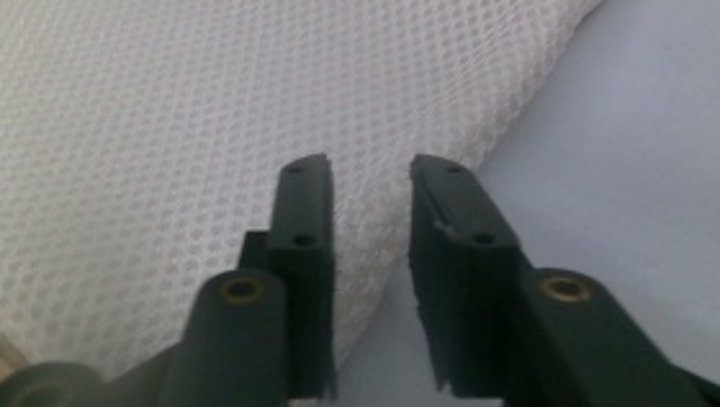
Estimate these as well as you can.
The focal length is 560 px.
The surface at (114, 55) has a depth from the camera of 146 millimeters.
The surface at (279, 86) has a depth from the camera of 139 millimeters.
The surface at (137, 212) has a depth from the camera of 103 millimeters.
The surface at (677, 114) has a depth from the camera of 154 millimeters.
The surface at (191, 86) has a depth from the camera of 138 millimeters.
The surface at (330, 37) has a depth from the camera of 150 millimeters.
